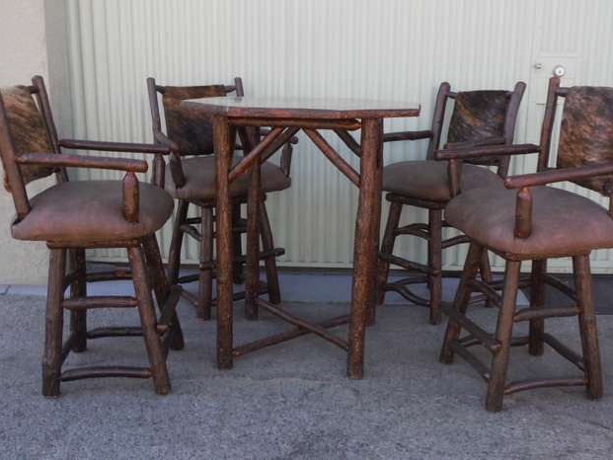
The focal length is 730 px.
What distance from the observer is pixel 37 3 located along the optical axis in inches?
138

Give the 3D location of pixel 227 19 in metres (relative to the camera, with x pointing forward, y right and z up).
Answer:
(3.83, -0.41, 1.10)

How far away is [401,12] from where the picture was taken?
3780 mm

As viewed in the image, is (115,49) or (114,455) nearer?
(114,455)

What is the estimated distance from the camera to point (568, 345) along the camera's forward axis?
3159 mm

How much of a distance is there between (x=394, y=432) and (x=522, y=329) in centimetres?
118

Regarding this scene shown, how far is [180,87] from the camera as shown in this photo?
3.50 metres

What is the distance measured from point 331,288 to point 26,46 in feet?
6.36

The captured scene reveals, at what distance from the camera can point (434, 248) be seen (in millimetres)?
3331

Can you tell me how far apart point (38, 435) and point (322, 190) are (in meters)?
2.08

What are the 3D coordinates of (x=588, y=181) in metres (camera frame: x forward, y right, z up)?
(2.56, 0.99, 0.17)

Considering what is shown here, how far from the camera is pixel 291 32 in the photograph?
383 cm

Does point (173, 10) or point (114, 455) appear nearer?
point (114, 455)

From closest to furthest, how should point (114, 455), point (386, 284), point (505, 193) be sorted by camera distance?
point (114, 455) → point (505, 193) → point (386, 284)

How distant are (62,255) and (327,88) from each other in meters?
1.87

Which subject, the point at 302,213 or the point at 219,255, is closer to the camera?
the point at 219,255

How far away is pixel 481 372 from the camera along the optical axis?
8.58 feet

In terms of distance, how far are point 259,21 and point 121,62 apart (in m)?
0.76

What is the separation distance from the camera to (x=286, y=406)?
2558 millimetres

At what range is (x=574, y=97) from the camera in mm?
2564

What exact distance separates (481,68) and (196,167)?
1.60 m

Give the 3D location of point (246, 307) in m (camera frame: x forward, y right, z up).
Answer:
(3.34, -0.27, -0.35)

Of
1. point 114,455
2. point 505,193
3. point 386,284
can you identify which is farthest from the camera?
point 386,284
